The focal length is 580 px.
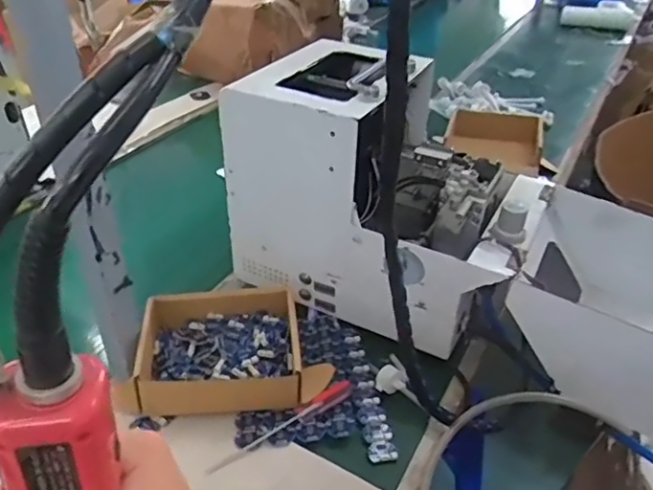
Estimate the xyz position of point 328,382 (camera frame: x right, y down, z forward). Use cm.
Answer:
(0.3, 14.9, 62.8)

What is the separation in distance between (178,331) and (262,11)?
2.674ft

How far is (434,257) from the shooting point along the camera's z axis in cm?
59.5

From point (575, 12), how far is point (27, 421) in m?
2.399

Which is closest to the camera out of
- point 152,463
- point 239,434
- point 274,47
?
point 152,463

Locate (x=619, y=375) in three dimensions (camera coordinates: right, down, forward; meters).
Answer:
(0.287, 0.128, 0.570)

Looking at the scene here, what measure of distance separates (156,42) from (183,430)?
0.478m

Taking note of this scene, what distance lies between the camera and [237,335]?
64.8 cm

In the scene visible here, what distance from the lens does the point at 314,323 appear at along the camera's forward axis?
70.8 centimetres

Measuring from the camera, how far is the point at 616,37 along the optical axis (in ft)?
8.288

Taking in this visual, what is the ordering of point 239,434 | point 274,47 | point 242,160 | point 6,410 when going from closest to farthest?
point 6,410 → point 239,434 → point 242,160 → point 274,47

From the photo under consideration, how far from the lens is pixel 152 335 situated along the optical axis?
2.167 ft

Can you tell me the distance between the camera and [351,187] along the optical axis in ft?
1.971

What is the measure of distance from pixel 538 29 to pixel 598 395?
164.4 centimetres

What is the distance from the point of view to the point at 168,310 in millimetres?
675

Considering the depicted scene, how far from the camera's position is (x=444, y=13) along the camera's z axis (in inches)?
93.97

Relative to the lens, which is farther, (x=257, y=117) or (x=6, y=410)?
(x=257, y=117)

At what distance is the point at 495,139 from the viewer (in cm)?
118.8

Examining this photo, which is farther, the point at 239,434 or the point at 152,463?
the point at 239,434

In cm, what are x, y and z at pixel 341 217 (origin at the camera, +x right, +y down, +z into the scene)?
(1.6, -2.9, 62.7)

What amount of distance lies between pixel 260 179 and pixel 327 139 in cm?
11.3

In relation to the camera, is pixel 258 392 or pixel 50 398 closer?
pixel 50 398

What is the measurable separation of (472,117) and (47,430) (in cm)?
109.6
